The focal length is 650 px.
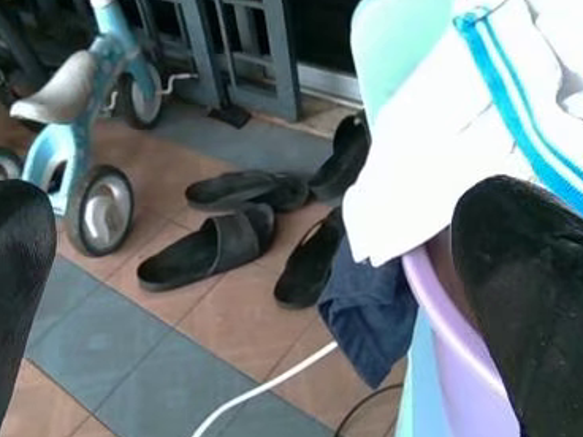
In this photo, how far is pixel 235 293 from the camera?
112.6 centimetres

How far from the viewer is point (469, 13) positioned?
32.0 cm

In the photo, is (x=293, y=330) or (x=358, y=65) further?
(x=293, y=330)

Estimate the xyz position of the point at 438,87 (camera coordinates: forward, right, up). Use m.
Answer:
(0.339, 0.075, 0.068)

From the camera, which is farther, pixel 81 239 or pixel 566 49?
pixel 81 239

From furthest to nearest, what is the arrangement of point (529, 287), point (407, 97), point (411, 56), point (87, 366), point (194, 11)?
1. point (194, 11)
2. point (87, 366)
3. point (411, 56)
4. point (407, 97)
5. point (529, 287)

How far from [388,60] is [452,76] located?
0.181 metres

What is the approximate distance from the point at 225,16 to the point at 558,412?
4.303 feet

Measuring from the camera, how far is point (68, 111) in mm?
1152

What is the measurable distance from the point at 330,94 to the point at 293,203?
12.11 inches

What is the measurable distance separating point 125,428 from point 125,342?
151 millimetres

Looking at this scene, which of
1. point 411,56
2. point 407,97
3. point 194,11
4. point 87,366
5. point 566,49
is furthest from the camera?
point 194,11

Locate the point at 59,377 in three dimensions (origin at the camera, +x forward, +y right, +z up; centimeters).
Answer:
(105.4, -38.7, -26.6)

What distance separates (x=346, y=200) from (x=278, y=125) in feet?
3.371

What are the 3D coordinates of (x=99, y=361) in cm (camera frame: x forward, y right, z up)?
(106.6, -32.3, -24.0)

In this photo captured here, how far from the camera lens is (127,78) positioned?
134.9 cm

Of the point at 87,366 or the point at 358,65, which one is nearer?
the point at 358,65

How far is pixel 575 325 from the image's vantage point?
77 mm

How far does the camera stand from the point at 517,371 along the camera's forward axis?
0.093 metres

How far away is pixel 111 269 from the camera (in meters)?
1.182

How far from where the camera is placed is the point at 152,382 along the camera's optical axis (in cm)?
103.4

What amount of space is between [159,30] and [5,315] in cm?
147.0

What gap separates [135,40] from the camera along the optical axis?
130.3 cm
